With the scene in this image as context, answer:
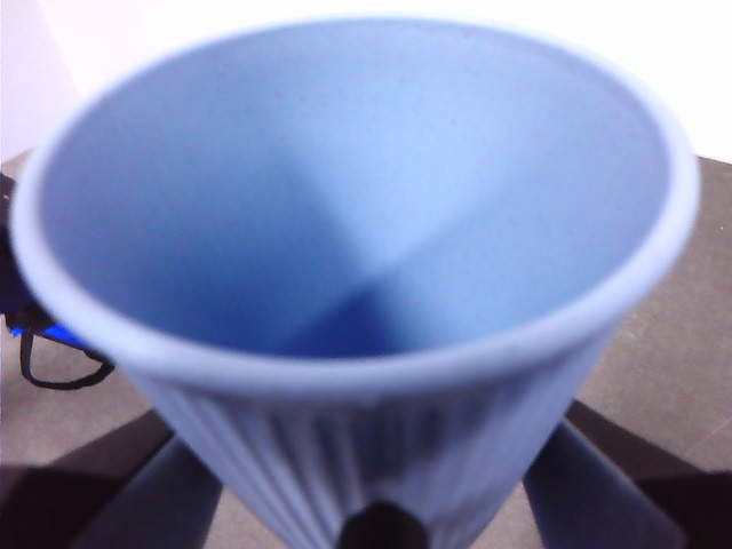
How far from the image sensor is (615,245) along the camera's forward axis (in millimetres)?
77

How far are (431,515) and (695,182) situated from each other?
0.059 meters

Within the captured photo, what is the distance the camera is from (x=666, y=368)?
1.571 ft

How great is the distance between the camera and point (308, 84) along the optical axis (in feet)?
0.343

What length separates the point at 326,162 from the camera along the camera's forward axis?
0.376 feet

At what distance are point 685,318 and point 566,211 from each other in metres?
0.513

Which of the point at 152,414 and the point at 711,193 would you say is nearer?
the point at 152,414

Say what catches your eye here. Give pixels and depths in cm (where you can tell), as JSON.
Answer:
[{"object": "black cable", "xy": [57, 386]}, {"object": "blue ribbed cup", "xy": [356, 195], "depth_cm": 11.9}]

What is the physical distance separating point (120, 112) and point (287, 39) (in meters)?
0.034

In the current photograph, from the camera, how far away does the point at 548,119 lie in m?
0.092

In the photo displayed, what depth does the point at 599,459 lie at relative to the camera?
0.266 ft

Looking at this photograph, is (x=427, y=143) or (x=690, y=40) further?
(x=690, y=40)

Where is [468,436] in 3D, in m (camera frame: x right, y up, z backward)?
(0.011, -0.019, -0.060)

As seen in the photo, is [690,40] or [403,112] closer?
[403,112]

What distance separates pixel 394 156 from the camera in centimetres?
11.4

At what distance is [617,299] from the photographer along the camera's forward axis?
0.052m

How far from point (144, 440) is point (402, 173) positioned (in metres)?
0.073

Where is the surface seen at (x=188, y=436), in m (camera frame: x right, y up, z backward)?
(-0.025, -0.022, -0.069)
